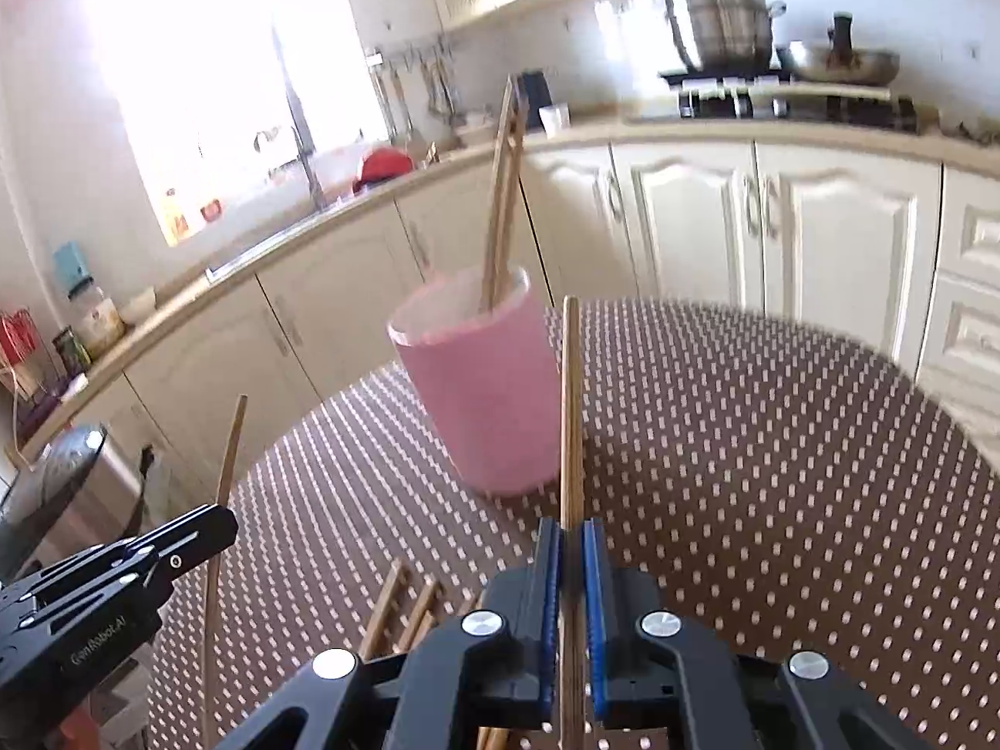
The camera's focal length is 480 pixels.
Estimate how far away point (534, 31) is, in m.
1.566
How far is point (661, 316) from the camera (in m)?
0.401
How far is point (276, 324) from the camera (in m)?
1.034
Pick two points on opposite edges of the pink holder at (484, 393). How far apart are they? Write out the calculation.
Physical size ≈ 13.8 cm
Edges: (444, 278), (546, 483)
Size in pixels = √((546 - 444)² + (483 - 278)²) = 229 px
